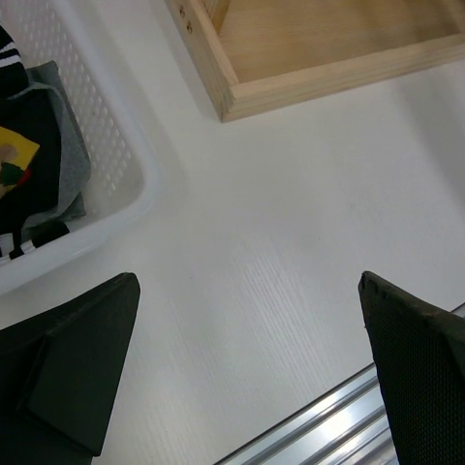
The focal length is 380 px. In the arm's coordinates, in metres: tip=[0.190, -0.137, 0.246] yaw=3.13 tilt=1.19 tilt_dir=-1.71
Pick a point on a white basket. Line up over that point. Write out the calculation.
White basket: pixel (46, 28)
Going straight down, the gripper lands at: (174, 321)
Error right in the image: about -0.132 m
Error up in the image: about 0.238 m
Image right, in the arm's axes = (cos(yaw), sin(yaw)) = (cos(3.13), sin(3.13)) = (-1.000, 0.012)
Image up, in the arm's axes = (-sin(yaw), cos(yaw)) = (-0.012, -1.000)
Move = error right * image right + error up * image up = -0.132 * (-1.000, 0.012) + 0.238 * (-0.012, -1.000) = (0.129, -0.240) m
Target = tip + move = (0.190, -0.137) + (0.129, -0.240) = (0.319, -0.377) m
Distance to move = sqrt(0.129^2 + (-0.240)^2) = 0.272 m
Lined up to begin with (within 0.02 m)? 0.272 >= 0.02, so no
